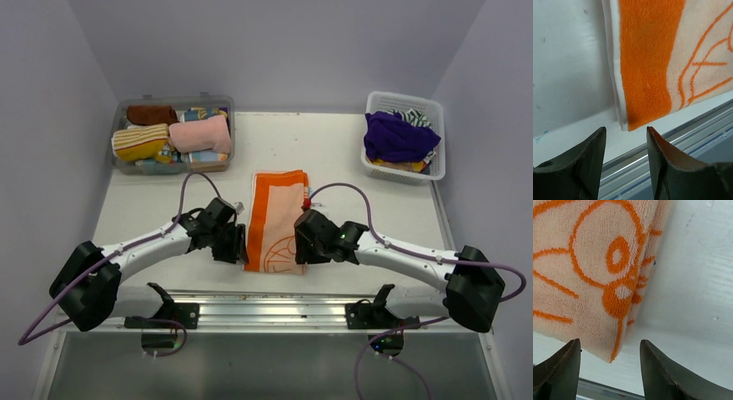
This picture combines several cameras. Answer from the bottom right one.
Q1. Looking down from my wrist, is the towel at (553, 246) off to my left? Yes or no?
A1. yes

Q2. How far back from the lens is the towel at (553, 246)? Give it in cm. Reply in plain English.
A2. Maybe 16.0 cm.

